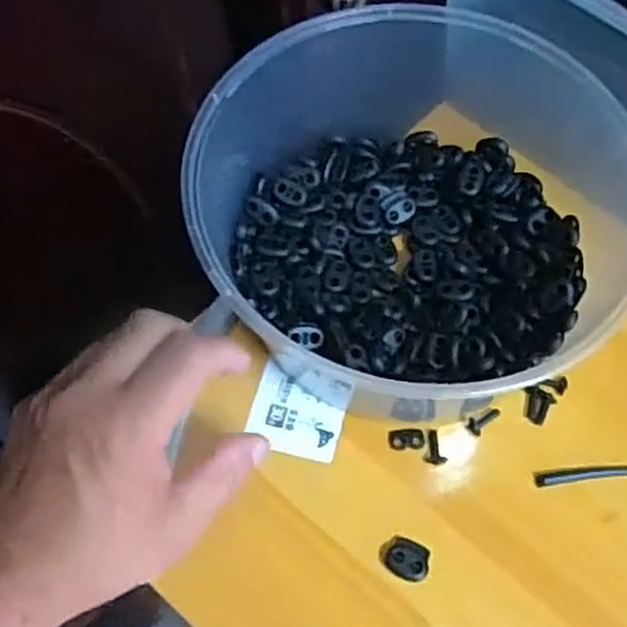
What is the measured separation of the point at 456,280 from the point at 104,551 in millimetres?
241

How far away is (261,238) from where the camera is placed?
0.448m

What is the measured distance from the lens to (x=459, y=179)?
1.575 feet

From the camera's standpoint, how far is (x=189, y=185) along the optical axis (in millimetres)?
382

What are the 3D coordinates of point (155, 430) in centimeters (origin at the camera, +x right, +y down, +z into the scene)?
(-6.4, 4.8, 32.4)

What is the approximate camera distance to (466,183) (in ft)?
1.569

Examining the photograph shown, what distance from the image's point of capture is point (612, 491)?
1.321 feet

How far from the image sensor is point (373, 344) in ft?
1.343

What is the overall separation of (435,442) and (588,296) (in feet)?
0.373

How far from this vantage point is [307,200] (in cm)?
46.8

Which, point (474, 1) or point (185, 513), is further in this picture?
point (474, 1)

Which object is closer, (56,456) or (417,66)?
(56,456)

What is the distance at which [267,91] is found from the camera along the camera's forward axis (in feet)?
1.434

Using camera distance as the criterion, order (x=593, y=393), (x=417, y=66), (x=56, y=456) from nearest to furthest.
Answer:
(x=56, y=456), (x=593, y=393), (x=417, y=66)

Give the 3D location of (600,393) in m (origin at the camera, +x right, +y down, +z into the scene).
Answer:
(0.162, 0.045, 0.440)

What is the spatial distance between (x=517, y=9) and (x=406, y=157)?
4.12 inches

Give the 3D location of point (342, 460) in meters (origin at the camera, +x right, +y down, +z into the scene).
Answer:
(0.015, 0.078, 0.418)

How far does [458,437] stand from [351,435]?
0.058 metres

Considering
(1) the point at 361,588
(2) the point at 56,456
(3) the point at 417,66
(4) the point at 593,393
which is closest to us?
(2) the point at 56,456

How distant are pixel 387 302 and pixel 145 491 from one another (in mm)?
185

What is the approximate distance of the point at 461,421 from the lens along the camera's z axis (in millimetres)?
426

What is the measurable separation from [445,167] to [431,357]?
5.27 inches

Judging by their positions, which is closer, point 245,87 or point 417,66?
point 245,87
